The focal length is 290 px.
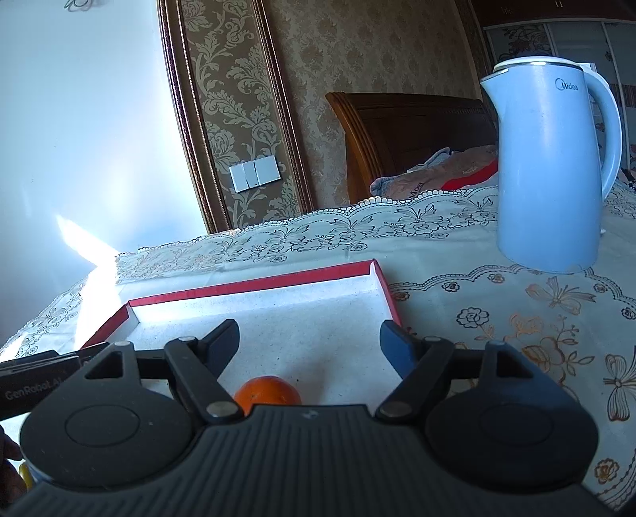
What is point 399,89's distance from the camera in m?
1.411

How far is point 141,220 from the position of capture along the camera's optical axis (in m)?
0.828

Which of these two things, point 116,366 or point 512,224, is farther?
point 512,224

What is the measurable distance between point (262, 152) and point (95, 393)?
0.995 metres

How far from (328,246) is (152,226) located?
66.1cm

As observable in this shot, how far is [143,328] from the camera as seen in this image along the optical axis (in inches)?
12.64

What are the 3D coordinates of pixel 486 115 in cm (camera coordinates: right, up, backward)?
(149.4, 114.5, -197.3)

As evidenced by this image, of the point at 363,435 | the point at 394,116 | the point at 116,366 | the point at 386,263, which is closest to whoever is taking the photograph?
the point at 363,435

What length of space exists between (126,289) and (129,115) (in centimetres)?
60.4

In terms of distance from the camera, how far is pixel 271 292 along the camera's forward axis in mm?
310

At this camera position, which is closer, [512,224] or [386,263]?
[512,224]

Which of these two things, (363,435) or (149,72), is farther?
(149,72)

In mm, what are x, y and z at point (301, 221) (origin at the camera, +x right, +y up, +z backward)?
(-14, 60, -585)

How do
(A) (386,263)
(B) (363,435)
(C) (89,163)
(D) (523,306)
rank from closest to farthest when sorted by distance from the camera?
(B) (363,435) < (D) (523,306) < (A) (386,263) < (C) (89,163)

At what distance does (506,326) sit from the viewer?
7.76 inches

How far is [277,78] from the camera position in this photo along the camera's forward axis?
3.088ft

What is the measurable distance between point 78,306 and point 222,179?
597 mm

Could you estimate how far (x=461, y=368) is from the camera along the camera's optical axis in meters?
0.080

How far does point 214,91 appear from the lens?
0.826 metres

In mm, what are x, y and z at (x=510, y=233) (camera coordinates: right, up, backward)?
(232, 21, -283)

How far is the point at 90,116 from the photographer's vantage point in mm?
666

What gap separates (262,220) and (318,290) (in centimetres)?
74.3

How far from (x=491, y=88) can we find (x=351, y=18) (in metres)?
1.355
